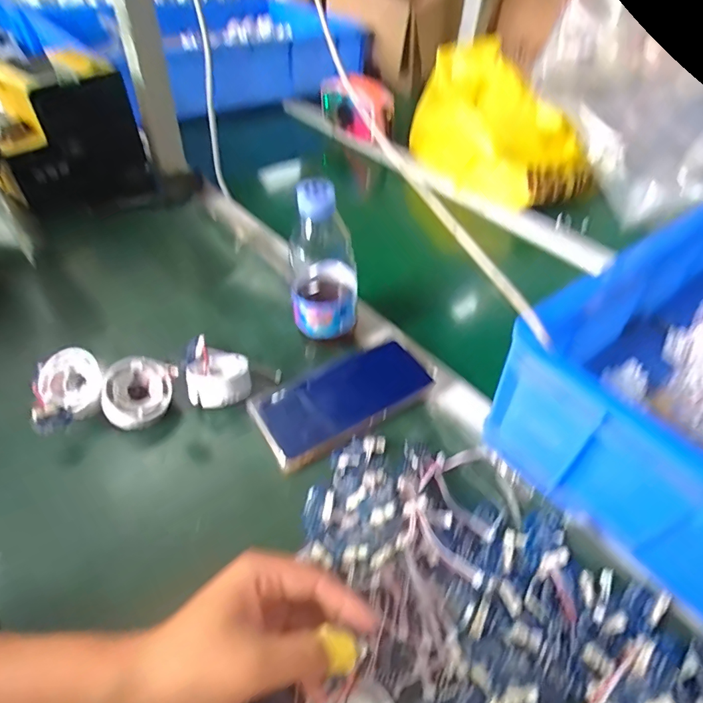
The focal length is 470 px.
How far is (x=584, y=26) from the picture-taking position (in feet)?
2.047

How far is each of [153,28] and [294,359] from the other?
2.009 feet

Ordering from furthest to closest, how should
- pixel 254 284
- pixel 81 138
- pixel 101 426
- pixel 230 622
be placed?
pixel 81 138, pixel 254 284, pixel 101 426, pixel 230 622

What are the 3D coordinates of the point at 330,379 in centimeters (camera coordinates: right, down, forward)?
(-2.1, 2.8, 46.7)

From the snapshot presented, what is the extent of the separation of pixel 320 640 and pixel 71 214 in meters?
0.655

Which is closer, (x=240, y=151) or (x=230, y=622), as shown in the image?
(x=230, y=622)

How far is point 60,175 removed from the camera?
628 mm

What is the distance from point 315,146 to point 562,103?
65.5 centimetres

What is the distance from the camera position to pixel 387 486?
35.3cm

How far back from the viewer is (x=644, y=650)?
0.962ft

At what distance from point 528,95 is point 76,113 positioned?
0.645 m

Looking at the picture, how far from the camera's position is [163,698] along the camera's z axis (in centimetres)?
21.8

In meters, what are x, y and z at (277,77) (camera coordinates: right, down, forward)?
(-0.167, -0.618, 1.054)

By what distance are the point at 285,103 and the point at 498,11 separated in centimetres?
49.5

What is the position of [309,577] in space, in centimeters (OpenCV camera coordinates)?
(-2.3, 12.5, 25.8)

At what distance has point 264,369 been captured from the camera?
451mm

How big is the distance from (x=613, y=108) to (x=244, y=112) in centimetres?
70.1

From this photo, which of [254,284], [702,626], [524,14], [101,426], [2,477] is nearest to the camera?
[702,626]

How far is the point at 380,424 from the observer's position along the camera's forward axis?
0.419 metres

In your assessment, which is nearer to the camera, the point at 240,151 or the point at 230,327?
the point at 230,327

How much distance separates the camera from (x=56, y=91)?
57.6 cm

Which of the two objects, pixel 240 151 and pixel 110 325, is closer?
pixel 110 325

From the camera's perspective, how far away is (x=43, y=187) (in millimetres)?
626
